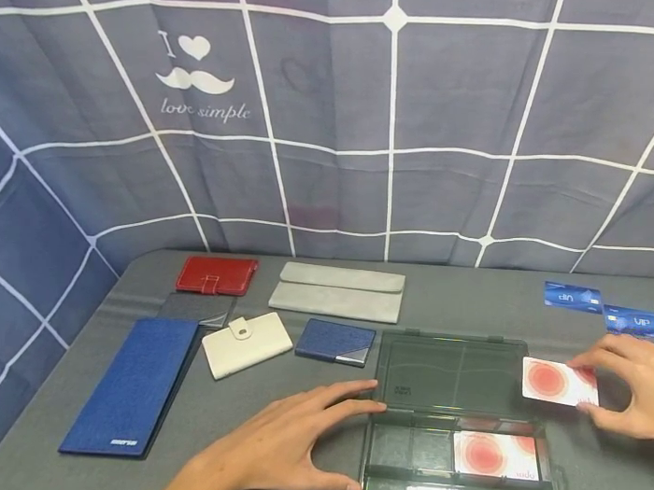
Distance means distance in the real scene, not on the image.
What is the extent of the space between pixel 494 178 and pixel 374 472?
42.3 centimetres

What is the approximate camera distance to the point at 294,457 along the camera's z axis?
425 millimetres

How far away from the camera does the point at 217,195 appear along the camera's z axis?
26.78 inches

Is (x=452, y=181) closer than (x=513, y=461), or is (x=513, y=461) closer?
(x=513, y=461)

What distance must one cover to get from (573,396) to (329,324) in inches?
12.87

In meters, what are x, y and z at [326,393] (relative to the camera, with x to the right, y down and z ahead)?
(-0.001, 0.186, 0.485)

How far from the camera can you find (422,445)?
476mm

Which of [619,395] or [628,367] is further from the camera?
[619,395]

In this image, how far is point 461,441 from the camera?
47.0 centimetres

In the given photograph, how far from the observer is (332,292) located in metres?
0.65

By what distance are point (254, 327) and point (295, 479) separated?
245 millimetres

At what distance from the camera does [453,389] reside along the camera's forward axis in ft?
1.68

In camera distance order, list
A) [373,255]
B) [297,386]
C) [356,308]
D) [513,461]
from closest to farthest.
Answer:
[513,461] → [297,386] → [356,308] → [373,255]

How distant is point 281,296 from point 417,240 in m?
0.23

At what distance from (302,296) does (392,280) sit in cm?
13.8

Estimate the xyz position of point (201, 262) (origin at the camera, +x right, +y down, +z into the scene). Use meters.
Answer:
(-0.191, 0.031, 0.709)

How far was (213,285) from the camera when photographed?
67.6cm

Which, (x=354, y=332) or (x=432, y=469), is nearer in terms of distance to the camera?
(x=432, y=469)

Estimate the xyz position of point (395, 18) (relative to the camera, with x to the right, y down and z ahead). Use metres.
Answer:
(0.069, -0.248, 0.432)

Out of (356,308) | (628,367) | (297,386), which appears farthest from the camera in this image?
(356,308)

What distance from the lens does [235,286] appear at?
67.8cm

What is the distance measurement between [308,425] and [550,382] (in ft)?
0.90

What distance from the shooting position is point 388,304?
0.63 meters
